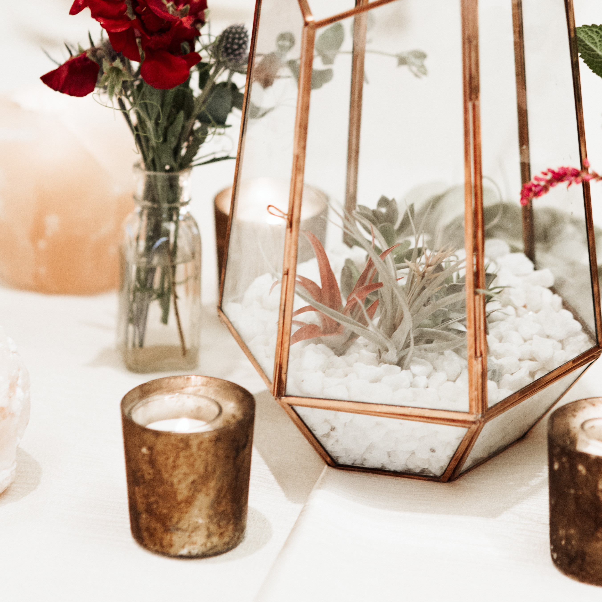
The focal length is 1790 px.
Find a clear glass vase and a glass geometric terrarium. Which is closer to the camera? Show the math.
Clear glass vase: pixel (160, 276), depth ~ 86.7 cm
Glass geometric terrarium: pixel (411, 180), depth ~ 78.0 cm
Comparison: 78.0 < 86.7
Closer: glass geometric terrarium
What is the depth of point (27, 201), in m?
0.912
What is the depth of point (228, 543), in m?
0.737
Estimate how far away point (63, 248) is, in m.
0.929
